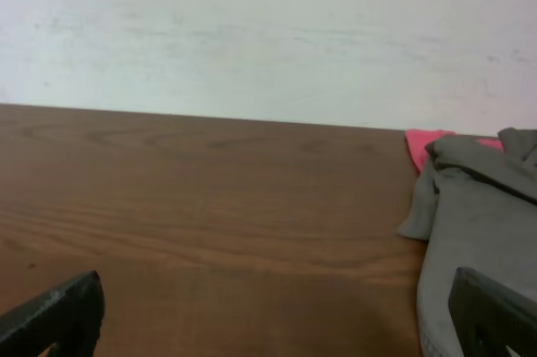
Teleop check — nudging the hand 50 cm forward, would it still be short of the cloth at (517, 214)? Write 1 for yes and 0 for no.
0
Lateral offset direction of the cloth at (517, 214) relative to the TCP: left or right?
For the cloth at (517, 214), it's right.
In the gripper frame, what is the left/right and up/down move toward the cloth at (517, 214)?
It's 23.0 cm to the right and 10.6 cm down in the gripper's frame.
